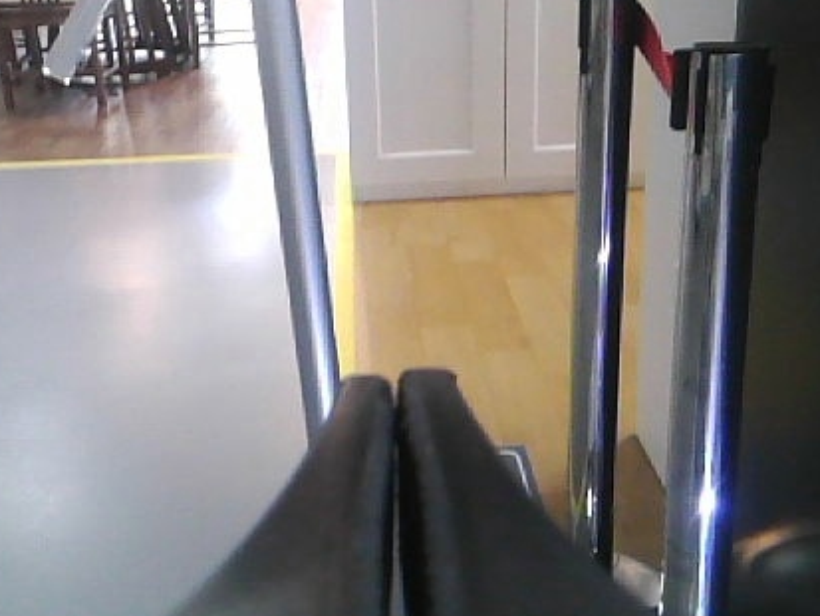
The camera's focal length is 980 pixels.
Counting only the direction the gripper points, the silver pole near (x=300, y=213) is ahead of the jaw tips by 14 inches.
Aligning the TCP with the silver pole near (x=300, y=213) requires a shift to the left.
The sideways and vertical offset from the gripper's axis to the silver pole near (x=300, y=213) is 2 inches left and 5 inches down.
